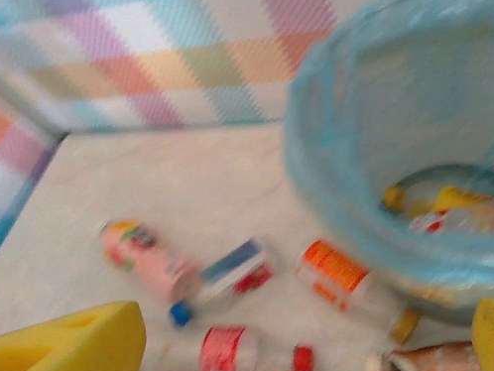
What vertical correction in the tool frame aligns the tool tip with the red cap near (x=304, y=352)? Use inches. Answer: down by 11.8
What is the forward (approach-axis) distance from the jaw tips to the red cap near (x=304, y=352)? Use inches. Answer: 9.2
